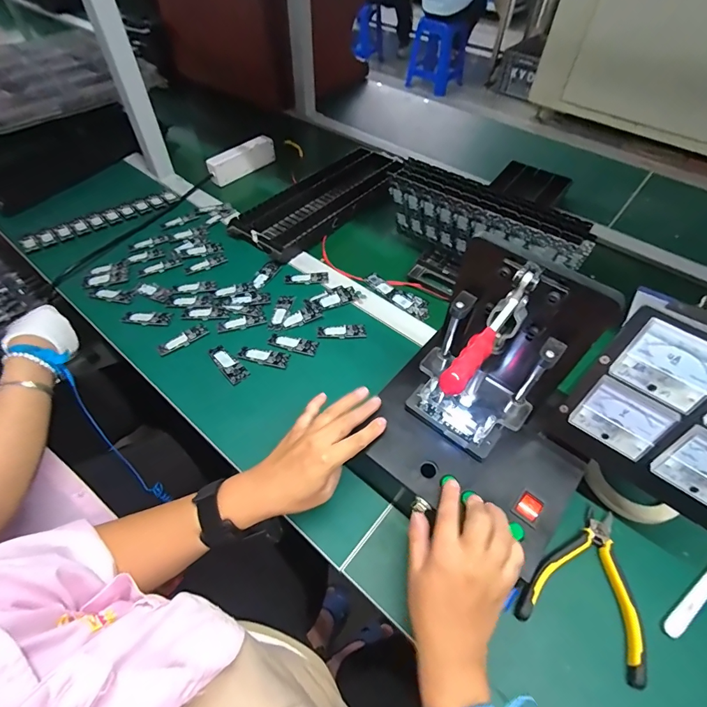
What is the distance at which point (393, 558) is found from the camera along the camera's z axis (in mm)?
409

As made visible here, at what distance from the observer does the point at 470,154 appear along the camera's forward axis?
119.5 centimetres

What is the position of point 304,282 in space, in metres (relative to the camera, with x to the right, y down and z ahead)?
(-0.084, -0.122, 0.674)

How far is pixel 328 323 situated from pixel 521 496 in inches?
14.10

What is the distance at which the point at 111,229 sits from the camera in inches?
30.44

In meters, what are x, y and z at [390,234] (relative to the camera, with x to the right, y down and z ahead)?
(0.082, -0.262, 0.864)

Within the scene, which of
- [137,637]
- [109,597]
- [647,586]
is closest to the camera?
[137,637]

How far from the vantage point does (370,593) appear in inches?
15.46

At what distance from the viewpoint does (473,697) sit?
11.61 inches

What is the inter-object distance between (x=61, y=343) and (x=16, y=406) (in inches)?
5.04

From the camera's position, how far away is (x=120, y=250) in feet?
2.348

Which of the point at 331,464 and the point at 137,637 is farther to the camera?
the point at 331,464

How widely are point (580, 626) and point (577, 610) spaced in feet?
0.043

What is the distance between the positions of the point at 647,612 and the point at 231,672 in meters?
0.398

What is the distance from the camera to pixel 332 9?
3.536ft

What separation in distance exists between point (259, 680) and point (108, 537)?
0.197 meters

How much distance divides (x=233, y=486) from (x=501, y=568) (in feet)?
0.831

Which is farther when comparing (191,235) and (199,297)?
(191,235)

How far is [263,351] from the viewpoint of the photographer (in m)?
0.575

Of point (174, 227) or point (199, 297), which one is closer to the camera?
point (199, 297)

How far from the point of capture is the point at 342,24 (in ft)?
3.753

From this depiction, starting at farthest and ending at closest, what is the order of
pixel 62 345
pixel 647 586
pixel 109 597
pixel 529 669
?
1. pixel 62 345
2. pixel 647 586
3. pixel 529 669
4. pixel 109 597

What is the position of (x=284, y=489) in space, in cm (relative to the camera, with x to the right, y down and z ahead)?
(-6.6, 13.0, 37.6)
